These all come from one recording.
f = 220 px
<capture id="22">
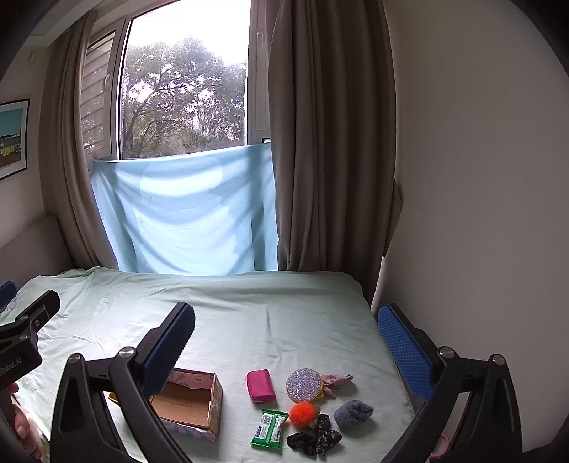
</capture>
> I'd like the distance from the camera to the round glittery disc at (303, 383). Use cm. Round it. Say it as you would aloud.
Fifty centimetres.
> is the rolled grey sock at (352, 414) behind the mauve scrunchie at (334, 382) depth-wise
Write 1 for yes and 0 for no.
0
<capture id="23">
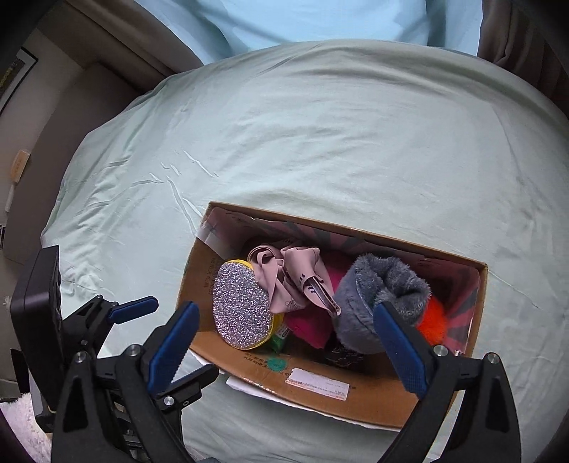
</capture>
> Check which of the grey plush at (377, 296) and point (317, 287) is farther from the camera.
Point (317, 287).
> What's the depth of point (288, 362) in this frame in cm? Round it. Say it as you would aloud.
Twenty-two centimetres.
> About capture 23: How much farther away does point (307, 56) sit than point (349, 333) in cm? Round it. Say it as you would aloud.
Twenty-two centimetres.
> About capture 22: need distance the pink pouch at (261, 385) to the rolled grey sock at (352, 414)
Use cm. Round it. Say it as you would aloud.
Twenty-five centimetres.
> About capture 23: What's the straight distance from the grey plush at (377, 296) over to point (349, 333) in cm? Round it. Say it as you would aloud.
Four centimetres.
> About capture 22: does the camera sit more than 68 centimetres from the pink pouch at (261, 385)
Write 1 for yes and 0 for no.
0
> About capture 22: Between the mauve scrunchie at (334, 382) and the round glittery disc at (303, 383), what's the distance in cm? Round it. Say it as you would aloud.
Eight centimetres.
